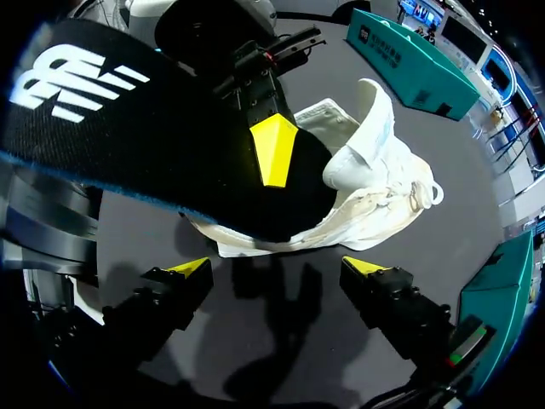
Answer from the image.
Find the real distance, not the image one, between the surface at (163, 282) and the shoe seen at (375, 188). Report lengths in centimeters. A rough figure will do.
Somewhere around 13 centimeters.

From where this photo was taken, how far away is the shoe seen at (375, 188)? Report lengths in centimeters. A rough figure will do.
It's about 10 centimeters away.

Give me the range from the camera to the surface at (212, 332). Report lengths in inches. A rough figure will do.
Looks like 6 inches.

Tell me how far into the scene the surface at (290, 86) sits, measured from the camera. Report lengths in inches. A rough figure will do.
11 inches from the camera.

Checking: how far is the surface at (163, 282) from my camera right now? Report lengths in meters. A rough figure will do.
It's 0.06 meters away.

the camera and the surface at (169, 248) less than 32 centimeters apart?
yes

